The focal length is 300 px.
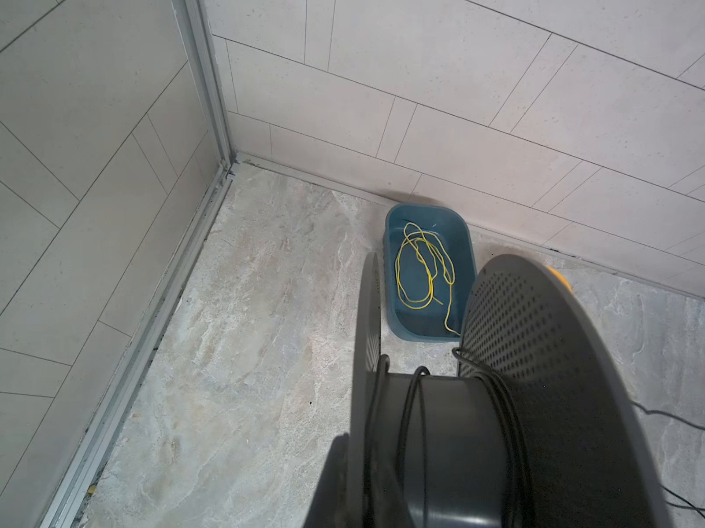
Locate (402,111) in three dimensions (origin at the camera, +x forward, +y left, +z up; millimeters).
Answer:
(506, -83, 236)

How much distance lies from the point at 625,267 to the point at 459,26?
2.172ft

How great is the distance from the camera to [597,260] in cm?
70.4

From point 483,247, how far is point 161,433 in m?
0.653

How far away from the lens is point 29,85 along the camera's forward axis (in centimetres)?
27.3

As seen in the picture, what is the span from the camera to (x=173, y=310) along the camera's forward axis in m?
0.470

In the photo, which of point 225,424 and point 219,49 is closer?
point 225,424

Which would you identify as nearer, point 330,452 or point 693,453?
point 330,452

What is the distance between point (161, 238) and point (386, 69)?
1.466 ft

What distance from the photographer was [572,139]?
0.487m

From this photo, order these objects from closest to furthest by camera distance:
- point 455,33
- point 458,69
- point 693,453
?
point 455,33 < point 458,69 < point 693,453

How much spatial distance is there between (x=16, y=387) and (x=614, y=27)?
2.552 feet

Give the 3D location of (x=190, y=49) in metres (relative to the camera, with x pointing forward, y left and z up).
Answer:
(0.460, 0.244, 0.301)

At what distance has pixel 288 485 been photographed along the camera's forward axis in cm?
39.9

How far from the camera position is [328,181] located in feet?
2.093

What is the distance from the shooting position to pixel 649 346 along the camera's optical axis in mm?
615

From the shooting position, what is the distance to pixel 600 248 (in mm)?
671
